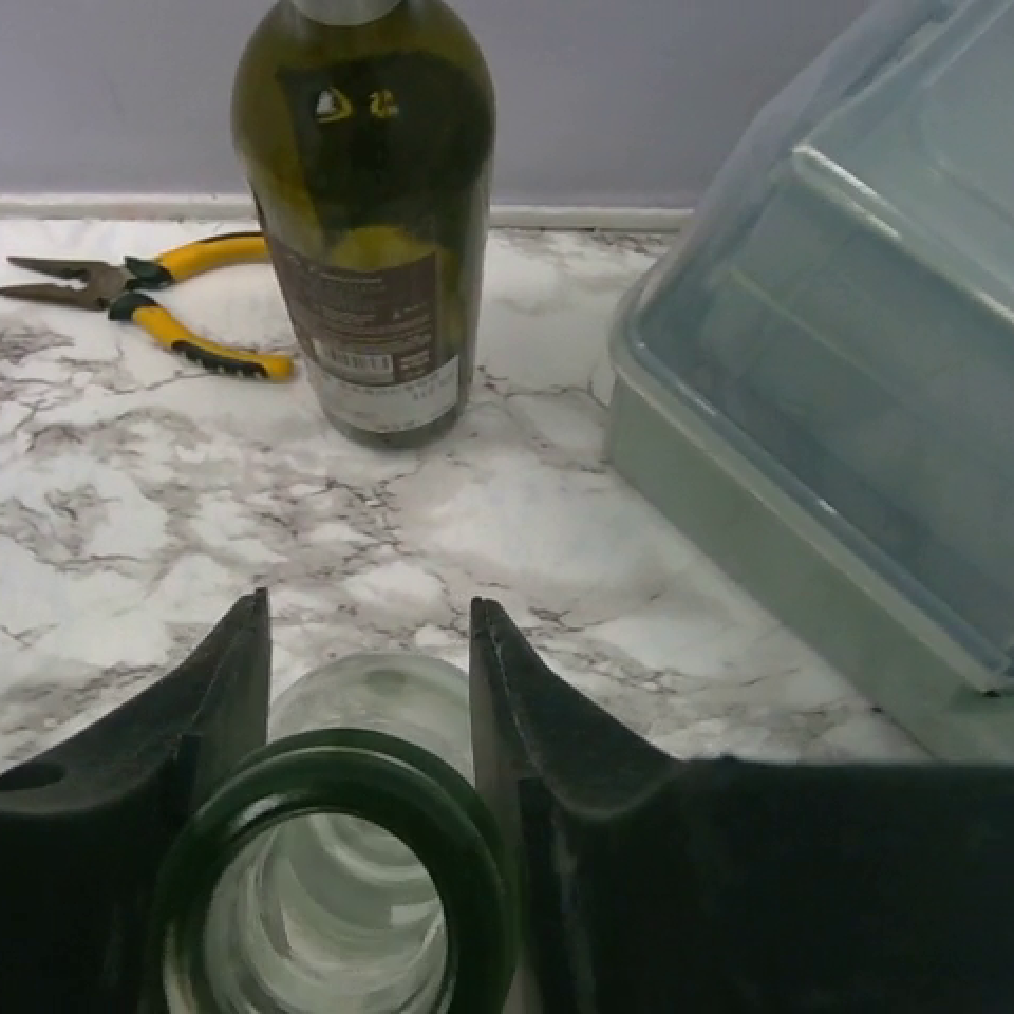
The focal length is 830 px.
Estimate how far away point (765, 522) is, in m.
0.30
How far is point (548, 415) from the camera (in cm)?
39.7
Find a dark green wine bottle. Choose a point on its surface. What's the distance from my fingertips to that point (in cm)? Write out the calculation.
Where the fingertips would meet: at (381, 621), depth ≈ 14.9 cm
Dark green wine bottle: at (362, 96), depth ≈ 19.9 cm
Ahead = object depth - fingertip depth = 19.9 - 14.9 = 5.0 cm
Right of the fingertips ≈ -0.7 cm
Down from the fingertips ≈ -12.0 cm
Distance = sqrt(ahead^2 + right^2 + down^2) = sqrt(5.0^2 + (-0.7)^2 + (-12.0)^2) = 13.0 cm
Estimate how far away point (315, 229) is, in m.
0.23
